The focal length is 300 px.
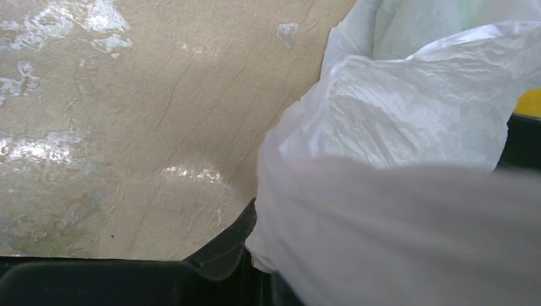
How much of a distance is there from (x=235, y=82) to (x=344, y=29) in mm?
88

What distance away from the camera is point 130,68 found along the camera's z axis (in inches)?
7.13

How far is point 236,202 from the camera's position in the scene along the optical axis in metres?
0.232

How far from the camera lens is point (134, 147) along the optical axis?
19.4 cm

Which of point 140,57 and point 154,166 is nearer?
point 140,57

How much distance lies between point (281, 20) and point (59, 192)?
0.177 metres

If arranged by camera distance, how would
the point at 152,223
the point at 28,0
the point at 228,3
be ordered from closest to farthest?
the point at 28,0
the point at 228,3
the point at 152,223

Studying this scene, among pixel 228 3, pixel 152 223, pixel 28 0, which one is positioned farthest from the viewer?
pixel 152 223

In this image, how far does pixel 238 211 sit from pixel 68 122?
125 mm

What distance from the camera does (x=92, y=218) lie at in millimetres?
197

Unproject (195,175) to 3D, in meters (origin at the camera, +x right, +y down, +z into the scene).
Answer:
(-0.052, 0.016, 0.214)

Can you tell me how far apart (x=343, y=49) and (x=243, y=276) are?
0.190m

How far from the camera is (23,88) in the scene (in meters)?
0.166

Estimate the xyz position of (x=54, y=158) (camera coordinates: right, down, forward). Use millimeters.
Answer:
(-126, 3, 180)

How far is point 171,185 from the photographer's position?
0.209 meters

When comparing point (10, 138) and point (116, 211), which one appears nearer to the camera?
point (10, 138)

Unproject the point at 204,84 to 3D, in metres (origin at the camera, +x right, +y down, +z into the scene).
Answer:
(-0.043, -0.045, 0.199)

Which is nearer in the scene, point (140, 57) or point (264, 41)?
point (140, 57)

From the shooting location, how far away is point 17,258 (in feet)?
0.615

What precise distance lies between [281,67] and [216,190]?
0.100m

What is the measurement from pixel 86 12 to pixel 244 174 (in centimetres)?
13.6

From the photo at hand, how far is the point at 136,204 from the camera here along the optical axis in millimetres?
205

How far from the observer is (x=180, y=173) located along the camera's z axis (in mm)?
210
